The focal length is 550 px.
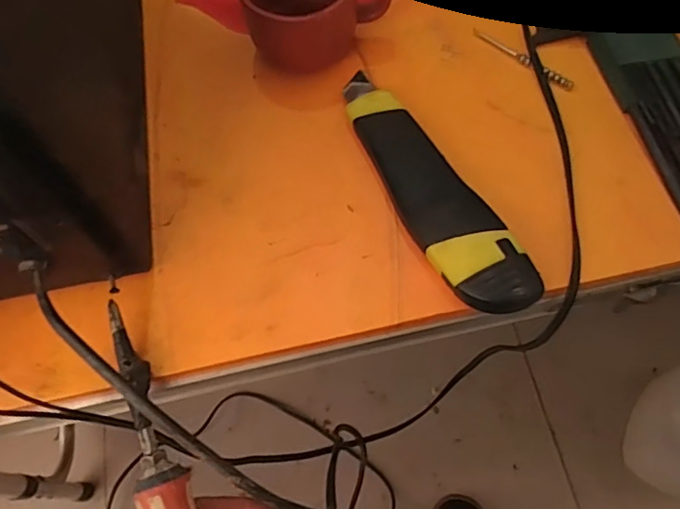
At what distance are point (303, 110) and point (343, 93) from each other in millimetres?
25

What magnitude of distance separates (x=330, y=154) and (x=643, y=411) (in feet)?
2.007

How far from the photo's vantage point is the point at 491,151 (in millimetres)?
306

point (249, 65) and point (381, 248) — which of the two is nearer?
point (381, 248)

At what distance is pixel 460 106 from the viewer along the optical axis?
0.318 meters

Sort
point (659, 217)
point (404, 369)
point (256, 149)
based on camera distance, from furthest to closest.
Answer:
1. point (404, 369)
2. point (256, 149)
3. point (659, 217)

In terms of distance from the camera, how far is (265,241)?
288mm

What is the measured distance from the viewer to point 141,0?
1.212 feet

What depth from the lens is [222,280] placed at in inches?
11.01

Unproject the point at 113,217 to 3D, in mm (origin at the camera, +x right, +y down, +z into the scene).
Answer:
(-98, -16, 239)

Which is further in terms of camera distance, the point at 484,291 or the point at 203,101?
the point at 203,101

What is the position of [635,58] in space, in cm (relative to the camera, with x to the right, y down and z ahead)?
(16.3, -10.8, 30.4)

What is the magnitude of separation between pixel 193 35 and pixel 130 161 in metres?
0.119

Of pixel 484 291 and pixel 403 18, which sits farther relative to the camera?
pixel 403 18

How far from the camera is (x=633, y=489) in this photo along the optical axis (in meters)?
0.735

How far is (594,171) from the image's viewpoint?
292 millimetres

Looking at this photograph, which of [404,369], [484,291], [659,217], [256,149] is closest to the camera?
[484,291]

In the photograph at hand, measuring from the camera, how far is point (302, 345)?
0.266m

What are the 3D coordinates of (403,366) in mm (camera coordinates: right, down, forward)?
(91, 160, 788)

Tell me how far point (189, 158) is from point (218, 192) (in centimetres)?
3.1

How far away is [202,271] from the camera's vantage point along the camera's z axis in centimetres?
28.3

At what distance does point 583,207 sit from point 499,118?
0.069 m

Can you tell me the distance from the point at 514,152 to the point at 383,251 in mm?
94
